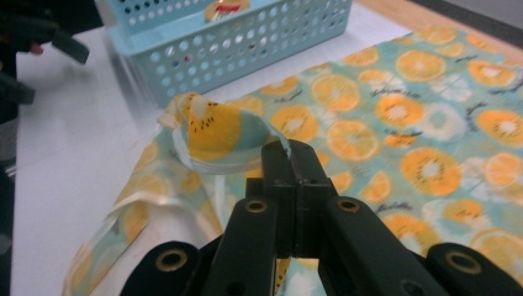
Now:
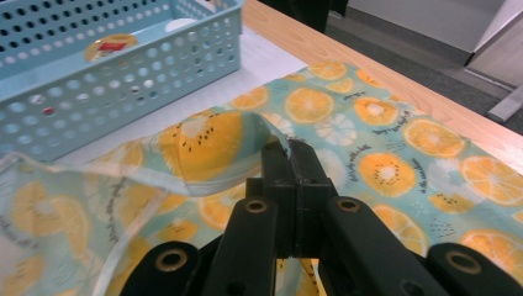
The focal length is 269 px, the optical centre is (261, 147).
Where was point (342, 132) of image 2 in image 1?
[456, 90]
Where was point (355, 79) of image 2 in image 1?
[465, 44]
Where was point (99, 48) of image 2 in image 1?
[216, 9]
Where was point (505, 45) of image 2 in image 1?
out of view
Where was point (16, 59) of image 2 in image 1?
[146, 18]
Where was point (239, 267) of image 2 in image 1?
on the gripper
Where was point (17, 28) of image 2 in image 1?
out of view
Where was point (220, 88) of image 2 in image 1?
[327, 48]
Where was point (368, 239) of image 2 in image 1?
on the gripper
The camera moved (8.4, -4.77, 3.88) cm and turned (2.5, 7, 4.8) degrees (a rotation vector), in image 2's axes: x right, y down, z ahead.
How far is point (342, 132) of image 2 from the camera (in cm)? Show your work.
In image 1: (456, 90)
Lens distortion: small
Corrected for the turn = (456, 90) rotated by (-2.5, -7, -4.8) degrees = (404, 92)
Parallax in x = 404 − 342 = 62 px
Pixels from centre = 404 − 261 = 143 px
Depth = (focal length × move right − pixels from centre × move ahead) / parallax = (269 × 8.4 − 143 × 3.88) / 62 = (2259.6 − 554.84) / 62 = 1704.76 / 62 = 27.5 cm
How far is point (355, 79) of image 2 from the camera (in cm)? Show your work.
In image 1: (465, 44)
Lens distortion: small
Corrected for the turn = (465, 44) rotated by (-2.5, -7, -4.8) degrees = (407, 51)
Parallax in x = 407 − 355 = 52 px
Pixels from centre = 407 − 261 = 146 px
Depth = (focal length × move right − pixels from centre × move ahead) / parallax = (269 × 8.4 − 146 × 3.88) / 52 = (2259.6 − 566.48) / 52 = 1693.12 / 52 = 32.6 cm
